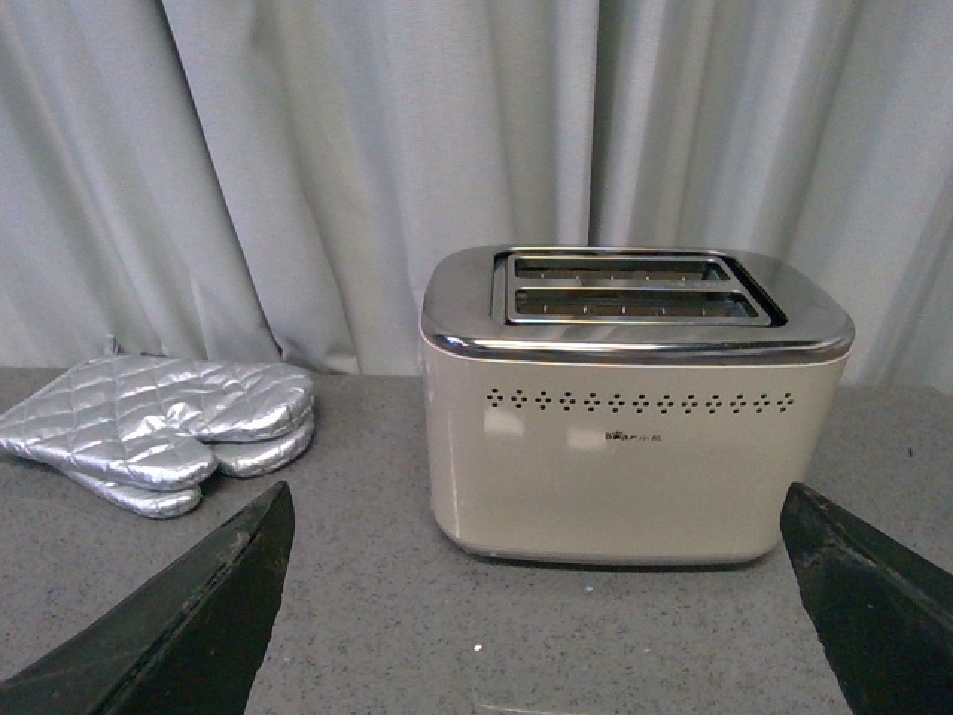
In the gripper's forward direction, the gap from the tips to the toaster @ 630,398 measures 19.5 centimetres.
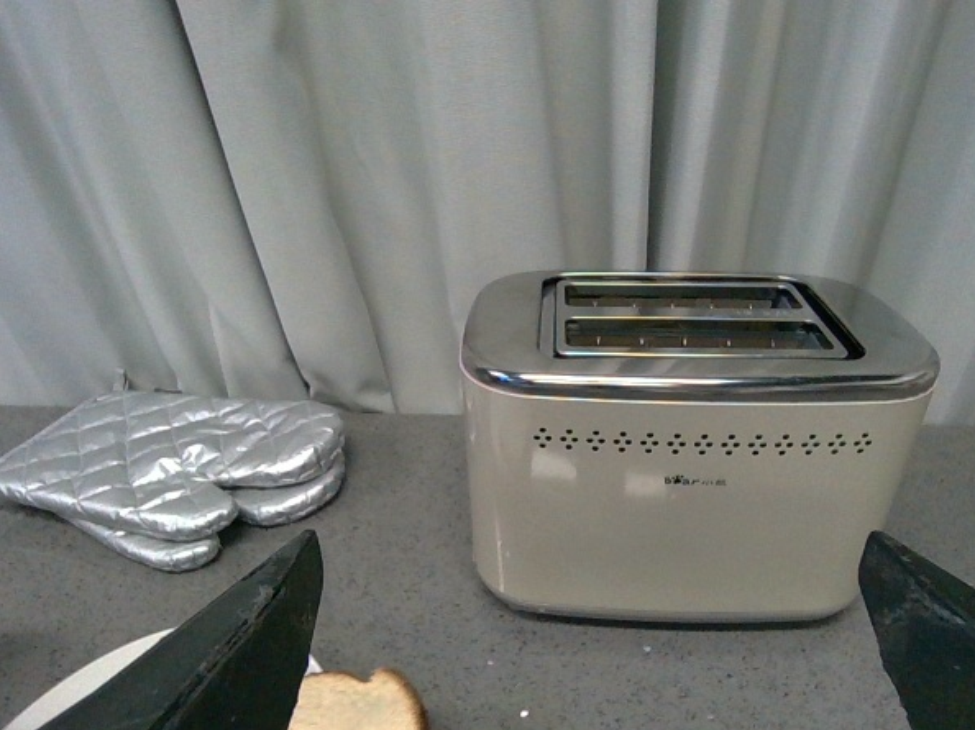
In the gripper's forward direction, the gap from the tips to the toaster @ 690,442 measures 19.6 centimetres.
